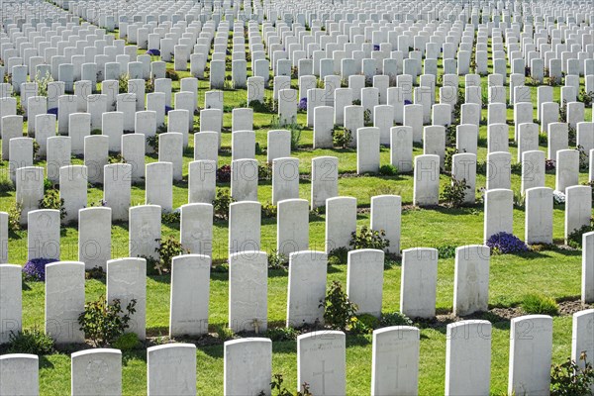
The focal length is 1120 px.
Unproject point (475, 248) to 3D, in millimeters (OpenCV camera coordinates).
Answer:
(2105, 601, 13227)

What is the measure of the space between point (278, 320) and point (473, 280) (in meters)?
2.39

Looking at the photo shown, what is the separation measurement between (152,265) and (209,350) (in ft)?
9.15

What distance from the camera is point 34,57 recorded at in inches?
1031

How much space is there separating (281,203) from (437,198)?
3.87 m

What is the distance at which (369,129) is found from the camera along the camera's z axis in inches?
776

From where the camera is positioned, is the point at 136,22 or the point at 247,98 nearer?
the point at 247,98

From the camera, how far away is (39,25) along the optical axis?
31.4 meters

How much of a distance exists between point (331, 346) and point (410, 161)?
9.72 meters

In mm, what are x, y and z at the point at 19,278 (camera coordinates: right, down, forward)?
(-3049, 886, 12328)

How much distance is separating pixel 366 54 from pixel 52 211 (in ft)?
49.5

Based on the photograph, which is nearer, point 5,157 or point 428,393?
point 428,393

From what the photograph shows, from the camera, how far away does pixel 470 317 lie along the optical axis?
13562 mm

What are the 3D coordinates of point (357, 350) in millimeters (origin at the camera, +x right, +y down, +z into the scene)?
(674, 1693, 12430)

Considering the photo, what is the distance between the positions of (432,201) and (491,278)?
359 cm

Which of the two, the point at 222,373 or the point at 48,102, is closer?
the point at 222,373

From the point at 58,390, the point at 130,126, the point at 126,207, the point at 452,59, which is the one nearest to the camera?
the point at 58,390

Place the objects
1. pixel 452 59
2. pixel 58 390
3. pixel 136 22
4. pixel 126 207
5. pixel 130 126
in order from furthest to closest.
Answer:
1. pixel 136 22
2. pixel 452 59
3. pixel 130 126
4. pixel 126 207
5. pixel 58 390

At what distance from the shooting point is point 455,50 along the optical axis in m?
30.5

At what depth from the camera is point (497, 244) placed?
16.0 m

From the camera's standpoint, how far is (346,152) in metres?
21.4

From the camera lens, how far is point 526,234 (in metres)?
16.2

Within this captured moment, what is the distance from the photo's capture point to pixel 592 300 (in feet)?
46.5
